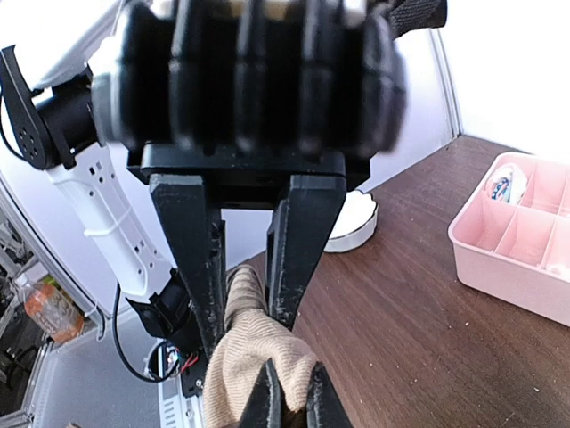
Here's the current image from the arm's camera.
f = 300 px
- Determine the additional camera distance of the spot at x=476, y=233 over the spot at x=288, y=398. I need it in centimeters.
- 30.6 cm
- Give the depth of the spot at x=489, y=119 relative to the camera. I need it in centimeters.
- 60.7 cm
- I want the one farther from the camera, the spot at x=134, y=395 or the spot at x=532, y=112.
- the spot at x=532, y=112
- For this image, determine the depth of the spot at x=331, y=240. I need it in centimeters.
- 49.3 cm
- Kindly provide the distance between the spot at x=489, y=119 and the spot at x=63, y=217. I need it in centimeters.
- 98.3 cm
